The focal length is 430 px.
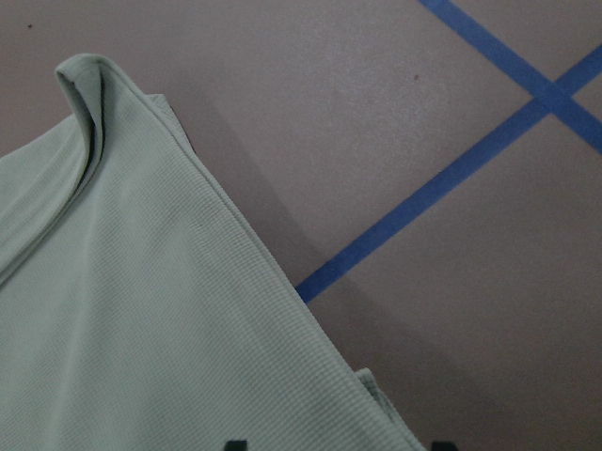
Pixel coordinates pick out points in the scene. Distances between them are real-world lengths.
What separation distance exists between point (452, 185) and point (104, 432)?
21.3 cm

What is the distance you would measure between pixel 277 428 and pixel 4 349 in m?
0.195

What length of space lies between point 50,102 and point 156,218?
15.7 centimetres

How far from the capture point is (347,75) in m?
0.234

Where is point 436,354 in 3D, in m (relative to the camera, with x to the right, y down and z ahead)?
(0.057, 0.055, 0.183)

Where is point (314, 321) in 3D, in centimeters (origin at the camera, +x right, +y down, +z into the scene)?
(0.5, 4.2, 18.9)

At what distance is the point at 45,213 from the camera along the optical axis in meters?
0.288

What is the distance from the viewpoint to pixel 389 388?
0.612ft

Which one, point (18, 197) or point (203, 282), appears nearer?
point (203, 282)

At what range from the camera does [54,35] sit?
0.339 m

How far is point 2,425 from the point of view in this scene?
255 millimetres

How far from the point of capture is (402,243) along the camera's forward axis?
0.657ft

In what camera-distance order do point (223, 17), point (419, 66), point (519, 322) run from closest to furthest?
point (519, 322)
point (419, 66)
point (223, 17)

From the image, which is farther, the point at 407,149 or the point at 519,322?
the point at 407,149

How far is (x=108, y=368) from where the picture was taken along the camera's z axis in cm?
23.4

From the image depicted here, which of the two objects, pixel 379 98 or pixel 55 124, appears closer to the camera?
pixel 379 98

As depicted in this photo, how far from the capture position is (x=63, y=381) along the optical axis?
246mm

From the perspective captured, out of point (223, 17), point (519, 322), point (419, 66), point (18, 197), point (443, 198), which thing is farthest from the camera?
point (18, 197)

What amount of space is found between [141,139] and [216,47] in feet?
0.246

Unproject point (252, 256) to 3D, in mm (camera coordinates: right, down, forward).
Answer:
(-24, 15, 210)

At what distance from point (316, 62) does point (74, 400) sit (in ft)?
0.755

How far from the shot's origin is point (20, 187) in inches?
12.08
